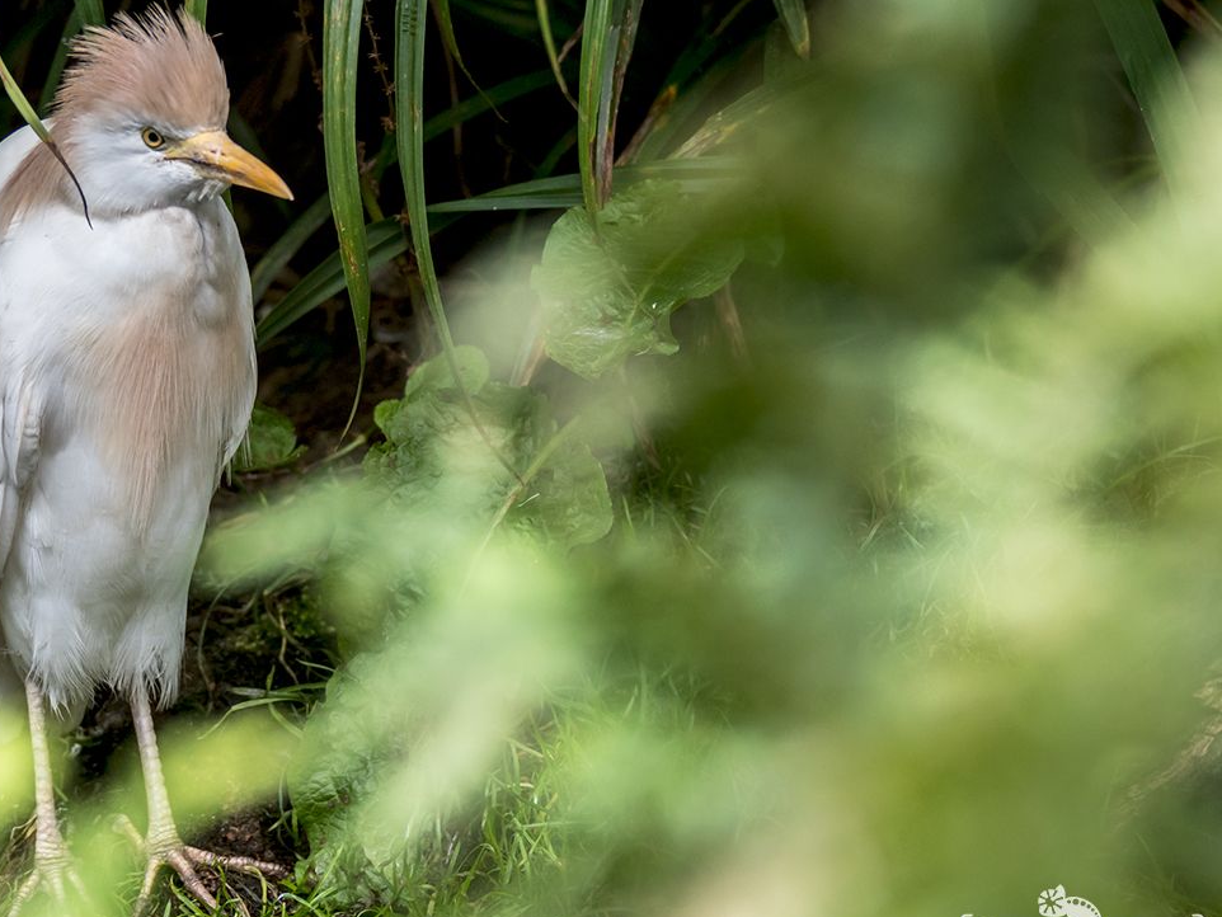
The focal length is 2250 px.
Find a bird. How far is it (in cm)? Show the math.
Location: (80, 401)
Edge pixels: (19, 889), (123, 18)
Size in the image = √((123 − 19)² + (889 − 18)²) = 877 px
Physical size ≈ 40.0 cm
Distance = focal length × physical size ÷ size in the image = 2250 × 40.0 ÷ 877 = 102.6 cm
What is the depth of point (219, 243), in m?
1.014
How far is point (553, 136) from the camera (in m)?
1.281
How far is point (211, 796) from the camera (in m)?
1.089
